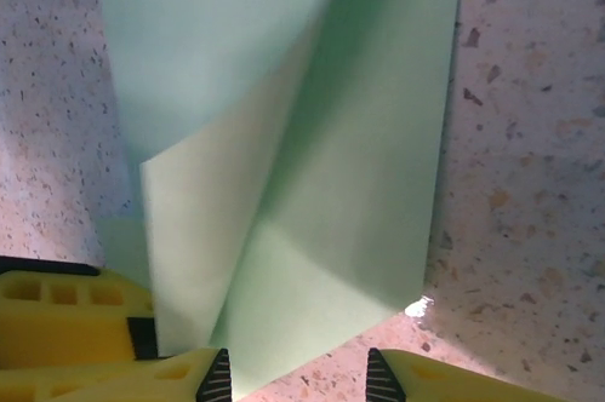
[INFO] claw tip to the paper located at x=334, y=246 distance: 3.1 cm
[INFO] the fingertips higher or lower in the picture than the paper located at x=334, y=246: lower
